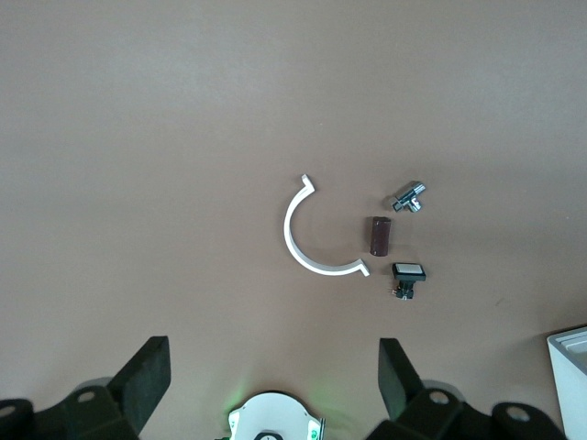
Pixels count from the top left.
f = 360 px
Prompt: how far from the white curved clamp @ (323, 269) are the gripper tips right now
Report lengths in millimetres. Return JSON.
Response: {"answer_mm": 445}

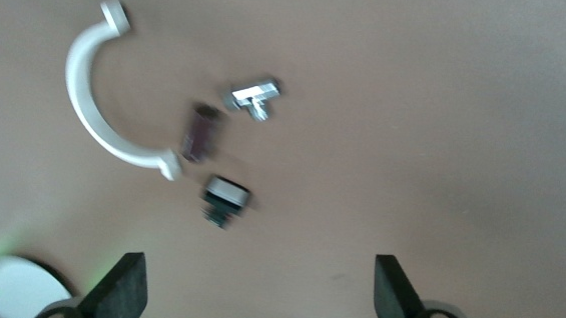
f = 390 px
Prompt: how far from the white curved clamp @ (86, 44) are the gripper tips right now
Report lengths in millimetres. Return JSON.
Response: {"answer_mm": 349}

